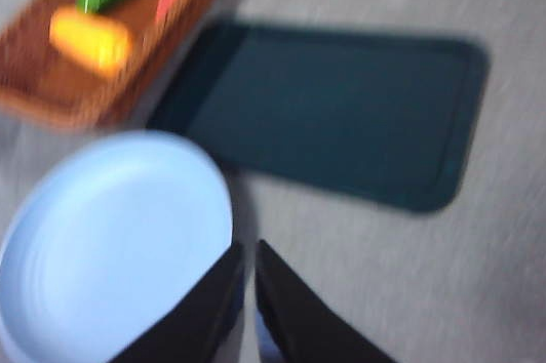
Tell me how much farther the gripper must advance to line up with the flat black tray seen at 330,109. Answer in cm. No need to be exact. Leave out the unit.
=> 26
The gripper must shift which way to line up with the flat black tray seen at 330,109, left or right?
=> right
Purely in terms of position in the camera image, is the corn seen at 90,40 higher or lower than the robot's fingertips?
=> higher
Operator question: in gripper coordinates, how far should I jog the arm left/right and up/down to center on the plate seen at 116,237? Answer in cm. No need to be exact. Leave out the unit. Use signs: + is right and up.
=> -11, -14
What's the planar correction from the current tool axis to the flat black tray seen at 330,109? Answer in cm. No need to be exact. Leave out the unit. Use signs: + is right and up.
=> 7, -4
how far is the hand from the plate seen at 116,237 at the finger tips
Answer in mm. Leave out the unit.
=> 290
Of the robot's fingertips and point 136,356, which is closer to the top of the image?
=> the robot's fingertips
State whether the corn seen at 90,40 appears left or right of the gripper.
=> left
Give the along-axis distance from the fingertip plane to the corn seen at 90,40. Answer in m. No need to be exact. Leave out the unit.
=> 0.36
